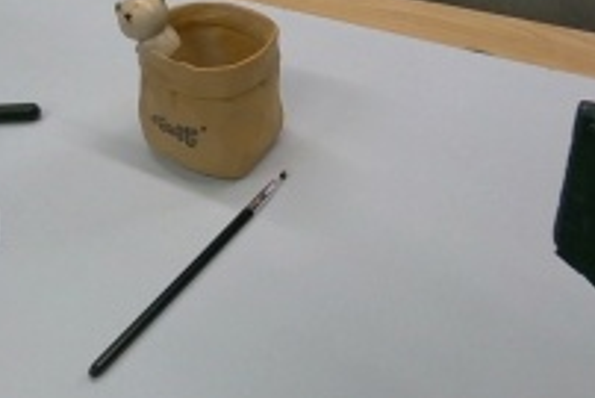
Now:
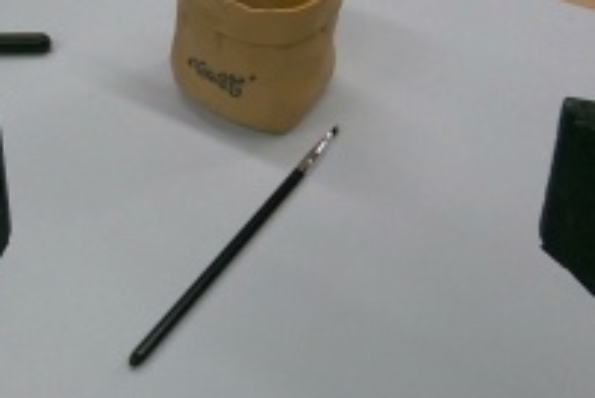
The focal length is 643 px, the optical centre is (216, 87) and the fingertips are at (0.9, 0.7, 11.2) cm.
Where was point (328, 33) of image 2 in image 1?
[269, 88]
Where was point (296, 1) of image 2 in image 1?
[236, 59]
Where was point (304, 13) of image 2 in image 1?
[243, 69]
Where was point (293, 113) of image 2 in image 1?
[244, 160]
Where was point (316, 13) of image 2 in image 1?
[254, 69]
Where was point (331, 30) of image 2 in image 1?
[273, 85]
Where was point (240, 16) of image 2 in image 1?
[187, 75]
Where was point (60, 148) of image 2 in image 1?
[42, 199]
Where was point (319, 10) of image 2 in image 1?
[257, 66]
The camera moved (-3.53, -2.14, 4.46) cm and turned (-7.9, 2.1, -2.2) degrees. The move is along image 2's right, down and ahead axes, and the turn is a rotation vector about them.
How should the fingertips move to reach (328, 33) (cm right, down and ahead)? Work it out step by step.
Same point in image 1: (269, 88)
Lens distortion: small
With the camera's turn undone = (269, 88) rotated by (7.9, -2.1, 2.2) degrees = (247, 1)
Disparity in x = 247 − 328 = -81 px
Pixels from centre = 247 − 216 = 31 px
Depth = (focal length × move right − pixels from centre × move ahead) / disparity = (643 × (-3.53) − 31 × 4.46) / (-81) = (-2269.79 − 138.26) / (-81) = -2408.05 / (-81) = 29.7 cm
Right of the camera = (x − centre x) × depth / focal length = (328 − 216) × 29.7 / 643 = 5.2 cm
Down from the camera = (y − centre y) × depth / focal length = (33 − 87) × 29.7 / 643 = -2.5 cm
Offset = (right, down, depth) − fingertips = (5.2, -2.5, 29.7) − (0.9, 0.7, 11.2) = (4.3, -3.2, 18.5) cm
Between the fingers? no
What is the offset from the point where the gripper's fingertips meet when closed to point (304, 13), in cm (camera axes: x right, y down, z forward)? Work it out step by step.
Same point in image 1: (243, 69)
Lens distortion: small
With the camera's turn undone = (243, 69) rotated by (7.9, -2.1, 2.2) degrees = (222, -20)
Disparity in x = 222 − 304 = -82 px
Pixels from centre = 222 − 216 = 6 px
Depth = (focal length × move right − pixels from centre × move ahead) / disparity = (643 × (-3.53) − 6 × 4.46) / (-82) = (-2269.79 − 26.76) / (-82) = -2296.55 / (-82) = 28.0 cm
Right of the camera = (x − centre x) × depth / focal length = (304 − 216) × 28.0 / 643 = 3.8 cm
Down from the camera = (y − centre y) × depth / focal length = (13 − 87) × 28.0 / 643 = -3.2 cm
Offset = (right, down, depth) − fingertips = (3.8, -3.2, 28.0) − (0.9, 0.7, 11.2) = (2.9, -3.9, 16.8) cm
Between the fingers? no
